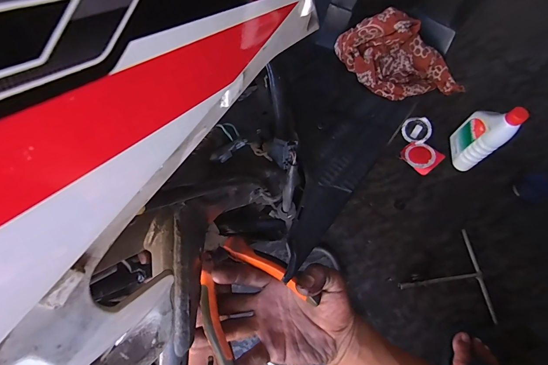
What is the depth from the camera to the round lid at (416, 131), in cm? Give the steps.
Opposite edges: (400, 130), (432, 130)
Physical size parallel to the image plane ≈ 7.7 cm
Apparent size = 432 - 400 = 32 px
Focal length ≈ 320 px
Distance from the camera = focal length * physical size / apparent size = 320 * 7.7 / 32 = 77.0 cm
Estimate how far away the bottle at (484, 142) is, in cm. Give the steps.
Opposite edges: (451, 163), (525, 108)
Physical size parallel to the image plane ≈ 19.4 cm
Apparent size = sqrt((525 - 451)^2 + (163 - 108)^2) = 92 px
Distance from the camera = focal length * physical size / apparent size = 320 * 19.4 / 92 = 67.5 cm
